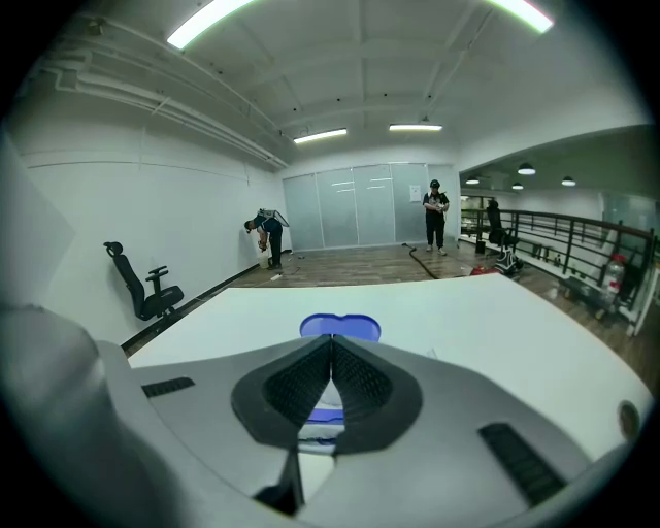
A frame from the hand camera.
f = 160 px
(1) Estimate the camera's range to the spot at column 400, row 342. Reply in plain English.
Solution: The distance from the camera to the spot at column 400, row 342 is 0.21 m.
(2) What is the distance between the camera and the spot at column 416, row 153? Reply in plain English.
Solution: The distance between the lens and the spot at column 416, row 153 is 3.47 m.
(3) Need depth of the spot at column 220, row 166 from the camera. Reply in plain English.
Solution: The spot at column 220, row 166 appears at a camera distance of 2.38 m.
(4) What's the distance to the spot at column 343, row 197 from the camera position? Reply in plain English.
Solution: The estimated depth of the spot at column 343, row 197 from the camera is 4.19 m.
(5) Now find how far the spot at column 391, row 302 is from the spot at column 400, row 342. Reply in plain English.
Solution: A straight line from the spot at column 400, row 342 to the spot at column 391, row 302 would be 0.12 m long.
(6) Please tell me the depth of the spot at column 266, row 212 as seen from the camera. Reply in plain English.
Solution: From the viewpoint of this photo, the spot at column 266, row 212 is 2.94 m away.
(7) So how far away from us is the spot at column 391, row 302 in this picture? Reply in plain English.
Solution: The camera is separated from the spot at column 391, row 302 by 0.32 m.
(8) Guess how far the spot at column 211, row 319 is from the lens. Reply in plain English.
Solution: The depth of the spot at column 211, row 319 is 0.30 m.
